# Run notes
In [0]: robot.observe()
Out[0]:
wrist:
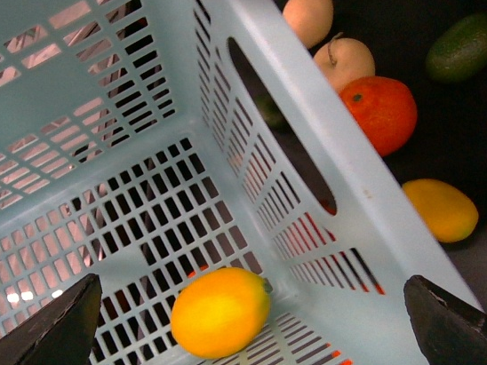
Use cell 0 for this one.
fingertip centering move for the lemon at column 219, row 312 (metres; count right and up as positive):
(-0.009, -0.132)
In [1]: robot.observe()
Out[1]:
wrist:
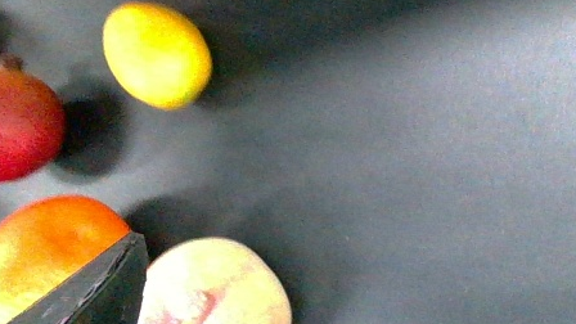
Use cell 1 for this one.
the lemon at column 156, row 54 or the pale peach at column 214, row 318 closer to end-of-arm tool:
pale peach
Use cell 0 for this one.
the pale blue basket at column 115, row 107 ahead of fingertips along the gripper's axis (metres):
0.221
